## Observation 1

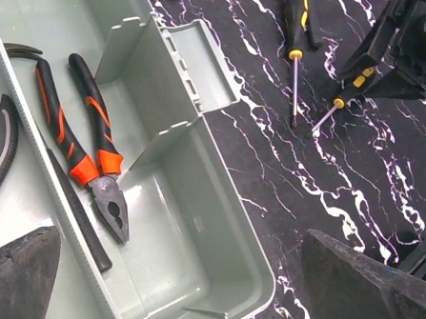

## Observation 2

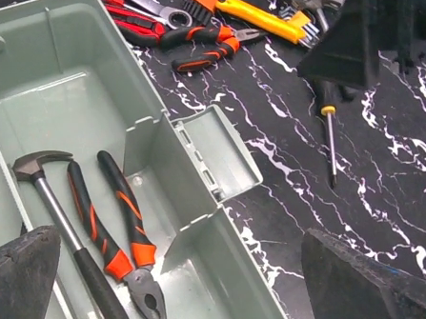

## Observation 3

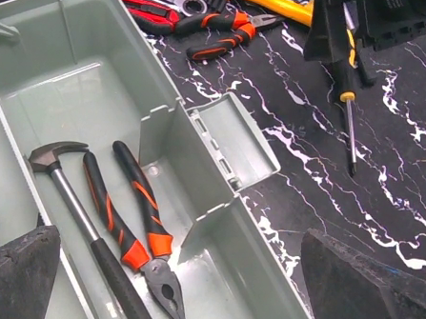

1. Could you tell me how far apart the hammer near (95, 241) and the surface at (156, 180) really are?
3.7 in
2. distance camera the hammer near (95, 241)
15.4 in
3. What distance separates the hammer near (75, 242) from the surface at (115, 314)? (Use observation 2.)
3.2 in
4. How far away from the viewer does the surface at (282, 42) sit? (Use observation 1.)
22.6 in
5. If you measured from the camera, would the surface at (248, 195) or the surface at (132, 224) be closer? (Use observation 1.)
the surface at (132, 224)
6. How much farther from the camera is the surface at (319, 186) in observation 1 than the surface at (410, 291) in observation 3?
17.0 in
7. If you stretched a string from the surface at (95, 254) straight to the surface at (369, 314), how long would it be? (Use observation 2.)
13.7 in
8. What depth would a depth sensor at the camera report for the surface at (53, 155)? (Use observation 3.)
16.4 in
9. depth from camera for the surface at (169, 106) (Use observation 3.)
15.1 in
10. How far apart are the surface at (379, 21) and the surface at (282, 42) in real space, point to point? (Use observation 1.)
4.7 in
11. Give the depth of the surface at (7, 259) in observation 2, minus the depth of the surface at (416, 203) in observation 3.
-15.3 in
